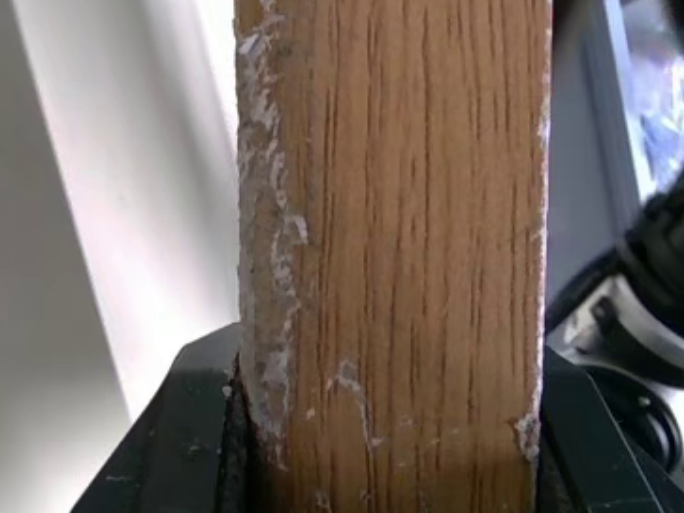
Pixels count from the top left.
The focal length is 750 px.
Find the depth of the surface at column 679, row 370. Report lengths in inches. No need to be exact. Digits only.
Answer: 12
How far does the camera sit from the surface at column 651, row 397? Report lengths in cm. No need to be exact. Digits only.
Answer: 31
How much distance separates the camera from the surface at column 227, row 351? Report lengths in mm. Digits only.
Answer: 81
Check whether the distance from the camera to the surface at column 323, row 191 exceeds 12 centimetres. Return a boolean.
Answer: False
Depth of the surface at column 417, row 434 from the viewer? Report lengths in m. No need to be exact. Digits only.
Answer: 0.07
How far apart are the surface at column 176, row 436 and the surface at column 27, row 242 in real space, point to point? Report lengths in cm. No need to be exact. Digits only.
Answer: 10
